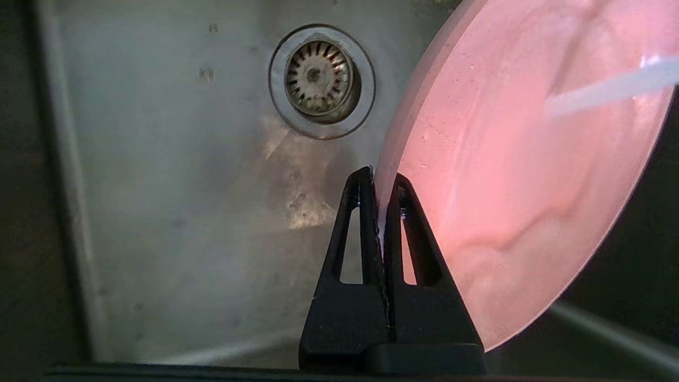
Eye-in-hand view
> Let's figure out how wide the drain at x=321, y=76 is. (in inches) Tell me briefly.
Just about 4.9 inches.
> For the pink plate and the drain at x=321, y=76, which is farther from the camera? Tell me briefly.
The more distant is the drain.
